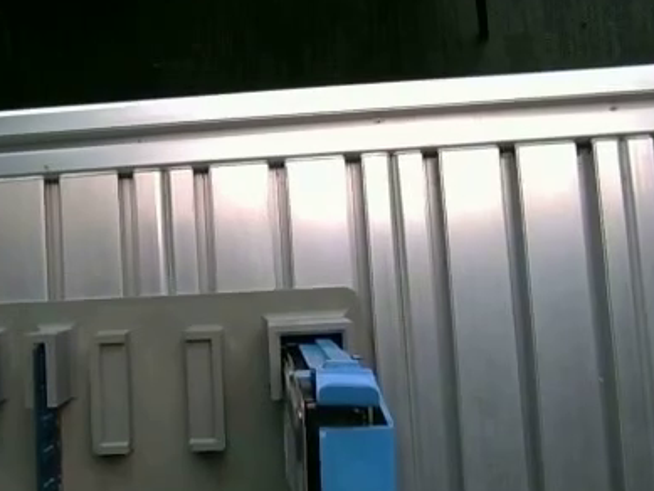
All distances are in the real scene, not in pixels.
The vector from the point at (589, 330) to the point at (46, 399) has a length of 0.269 m.
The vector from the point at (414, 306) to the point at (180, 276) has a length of 0.118 m.
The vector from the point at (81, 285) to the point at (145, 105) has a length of 0.097 m.
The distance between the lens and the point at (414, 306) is 0.343 m.
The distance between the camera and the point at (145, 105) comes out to 0.328 m.
